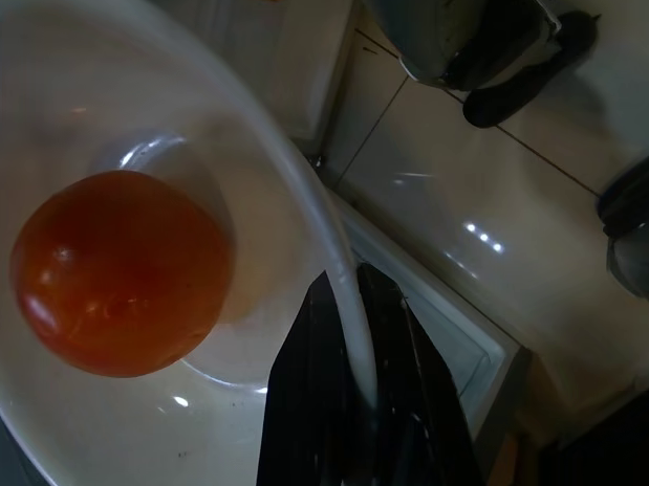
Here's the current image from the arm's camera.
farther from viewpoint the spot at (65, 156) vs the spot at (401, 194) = the spot at (401, 194)
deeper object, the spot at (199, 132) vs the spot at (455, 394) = the spot at (199, 132)
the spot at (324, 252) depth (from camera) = 6.9 cm
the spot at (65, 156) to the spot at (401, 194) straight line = 69.2 cm
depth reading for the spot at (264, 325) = 13.3 cm
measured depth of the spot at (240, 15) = 47.9 cm
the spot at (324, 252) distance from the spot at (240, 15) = 49.4 cm
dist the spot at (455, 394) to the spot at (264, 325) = 7.7 cm
